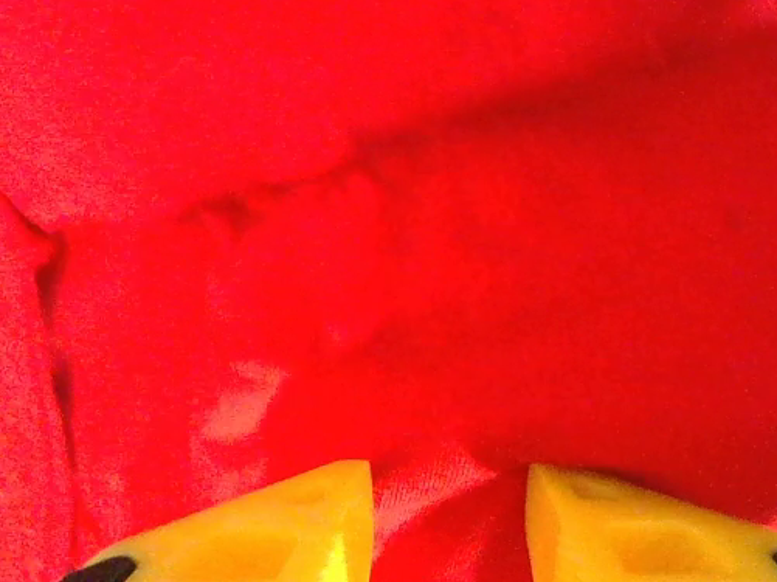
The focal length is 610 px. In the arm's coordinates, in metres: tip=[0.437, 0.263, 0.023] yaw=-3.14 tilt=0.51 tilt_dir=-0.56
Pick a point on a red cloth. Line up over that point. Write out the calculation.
Red cloth: at (493, 120)
Going straight down, the gripper lands at: (449, 491)
Error right in the picture ~ 0.004 m
Error up in the picture ~ 0.056 m
Picture right, in the arm's axes = (cos(yaw), sin(yaw)) = (cos(-3.14), sin(-3.14)) = (-1.000, -0.002)
Picture up, in the arm's axes = (-sin(yaw), cos(yaw)) = (0.002, -1.000)
Move = error right * picture right + error up * picture up = 0.004 * (-1.000, -0.002) + 0.056 * (0.002, -1.000) = (-0.004, -0.056) m
Target = tip + move = (0.437, 0.263) + (-0.004, -0.056) = (0.433, 0.207) m
Distance to move = sqrt((-0.004)**2 + (-0.056)**2) = 0.056 m
Already lined up (within 0.02 m)? 0.056 >= 0.02, so no
